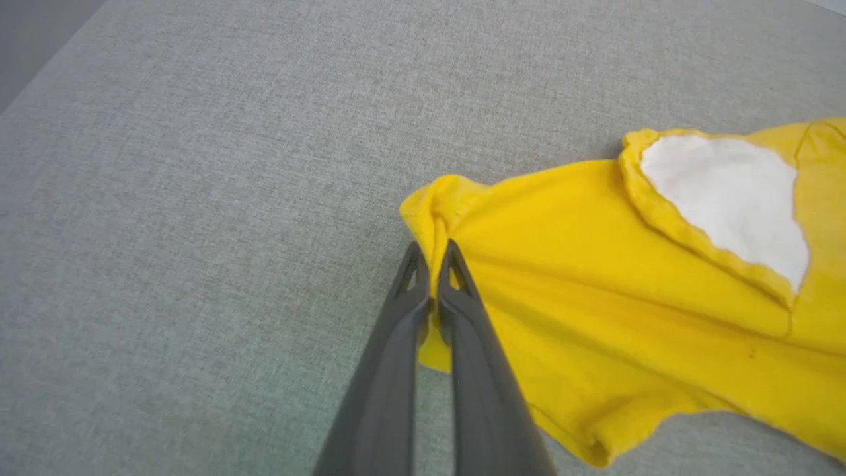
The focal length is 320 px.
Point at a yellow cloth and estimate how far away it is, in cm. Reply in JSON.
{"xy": [648, 336], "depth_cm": 11.6}
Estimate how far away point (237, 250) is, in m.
0.130
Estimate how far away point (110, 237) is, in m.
0.132
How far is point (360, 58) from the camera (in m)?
0.167
